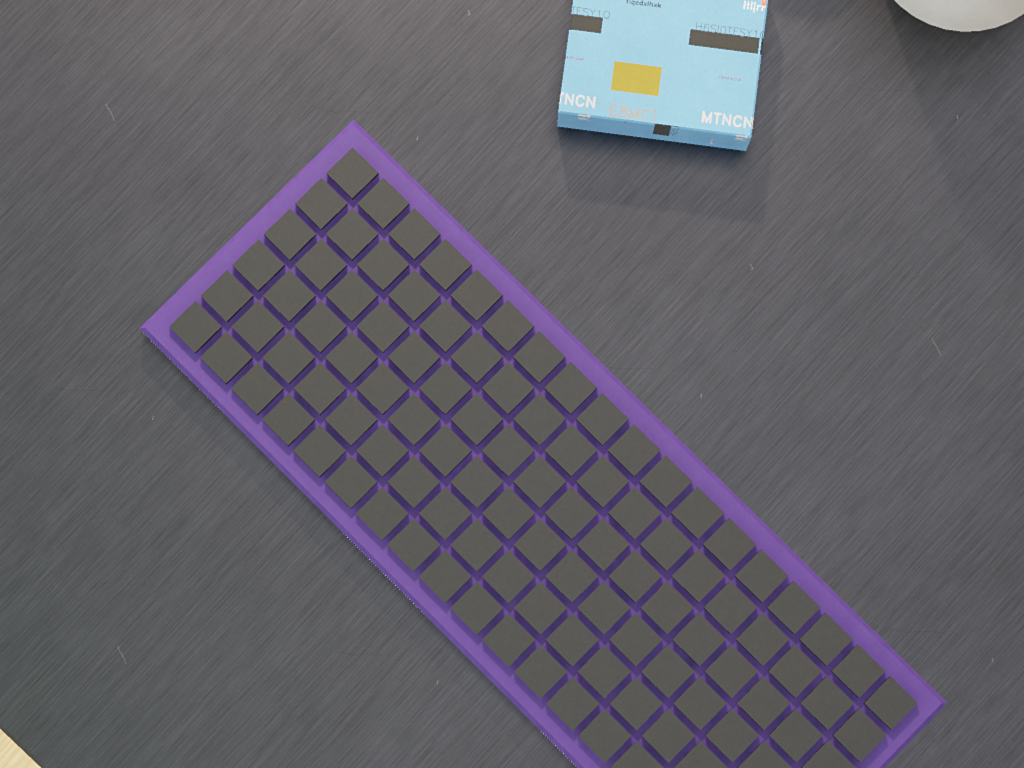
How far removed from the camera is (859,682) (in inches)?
43.27

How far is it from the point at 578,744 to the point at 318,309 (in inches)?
8.51

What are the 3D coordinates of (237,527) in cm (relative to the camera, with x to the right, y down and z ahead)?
(-11.9, 6.2, 112.4)

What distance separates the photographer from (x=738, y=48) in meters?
1.124

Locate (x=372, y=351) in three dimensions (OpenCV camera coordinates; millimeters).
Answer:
(-60, -14, 1120)

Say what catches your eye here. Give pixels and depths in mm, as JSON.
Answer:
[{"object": "keyboard", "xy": [525, 489], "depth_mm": 1109}]

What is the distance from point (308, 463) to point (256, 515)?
0.036 m

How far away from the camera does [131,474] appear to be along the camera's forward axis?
3.698 feet

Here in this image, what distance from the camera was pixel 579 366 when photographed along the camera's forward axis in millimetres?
1119

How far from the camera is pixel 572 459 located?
1111 millimetres

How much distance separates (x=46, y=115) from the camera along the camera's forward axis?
1.148 meters

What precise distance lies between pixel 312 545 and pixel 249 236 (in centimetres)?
13.6

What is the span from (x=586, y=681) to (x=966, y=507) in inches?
7.16

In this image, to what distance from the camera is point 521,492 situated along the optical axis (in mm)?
1112

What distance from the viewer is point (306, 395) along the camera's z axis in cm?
111.5
